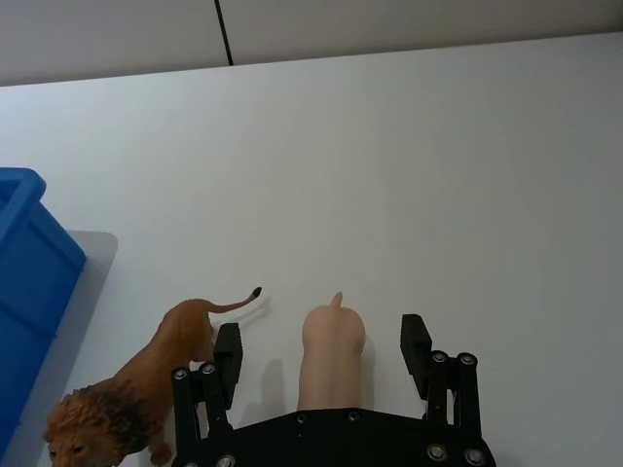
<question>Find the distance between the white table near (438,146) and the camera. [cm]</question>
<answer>30.3 cm</answer>
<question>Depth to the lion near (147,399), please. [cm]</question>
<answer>15.7 cm</answer>
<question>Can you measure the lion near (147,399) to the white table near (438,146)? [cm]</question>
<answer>26.3 cm</answer>
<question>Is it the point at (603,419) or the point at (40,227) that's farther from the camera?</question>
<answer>the point at (40,227)</answer>
